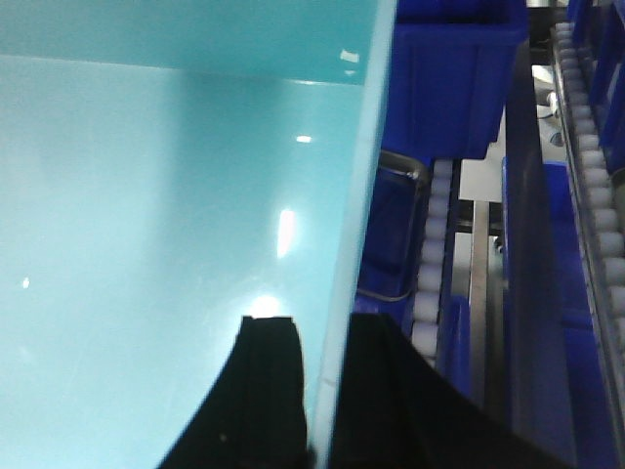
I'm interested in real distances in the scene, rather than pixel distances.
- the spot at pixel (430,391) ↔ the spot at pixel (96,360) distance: 165mm
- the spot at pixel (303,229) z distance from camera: 215mm
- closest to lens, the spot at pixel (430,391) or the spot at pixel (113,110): The spot at pixel (430,391)
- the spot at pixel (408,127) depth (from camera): 578mm
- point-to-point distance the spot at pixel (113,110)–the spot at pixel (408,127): 412mm
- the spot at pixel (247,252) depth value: 209mm
